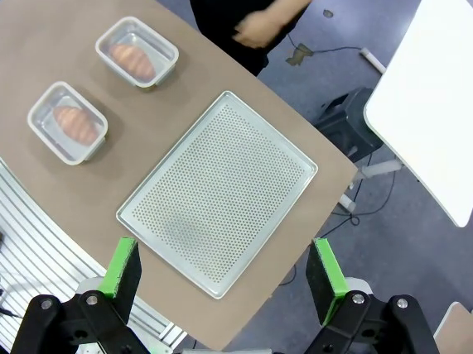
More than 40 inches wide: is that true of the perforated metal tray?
no
